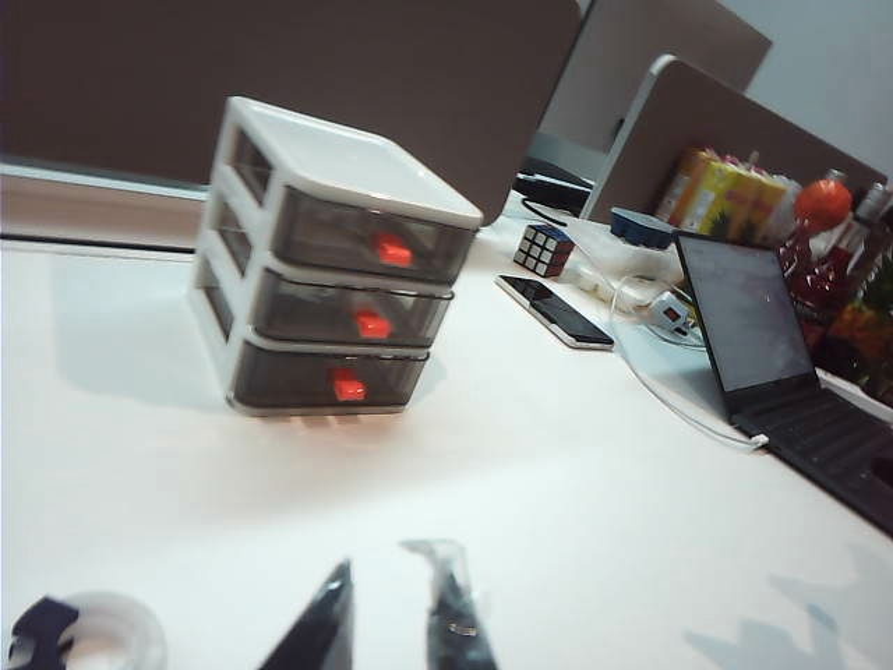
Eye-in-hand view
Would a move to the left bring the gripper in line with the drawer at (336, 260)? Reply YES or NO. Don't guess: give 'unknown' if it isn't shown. YES
